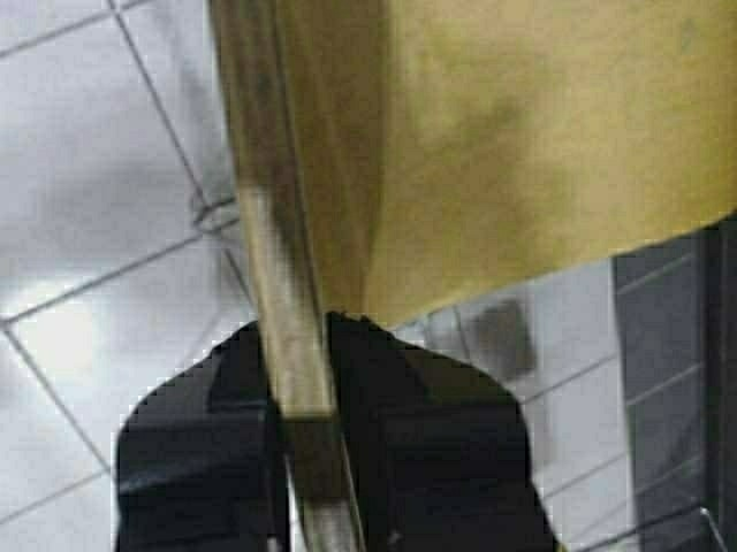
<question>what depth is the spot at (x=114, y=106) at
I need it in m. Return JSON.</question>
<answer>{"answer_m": 0.881}</answer>
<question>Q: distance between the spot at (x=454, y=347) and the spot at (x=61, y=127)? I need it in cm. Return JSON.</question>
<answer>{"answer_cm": 64.5}</answer>
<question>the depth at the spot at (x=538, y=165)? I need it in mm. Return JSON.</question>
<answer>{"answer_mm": 967}</answer>
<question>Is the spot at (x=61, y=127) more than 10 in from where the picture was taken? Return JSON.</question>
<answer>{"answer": true}</answer>
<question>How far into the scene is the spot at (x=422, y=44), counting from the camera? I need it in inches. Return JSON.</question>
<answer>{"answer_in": 34.0}</answer>
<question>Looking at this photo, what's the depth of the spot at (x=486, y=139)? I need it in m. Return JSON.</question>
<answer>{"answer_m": 0.935}</answer>
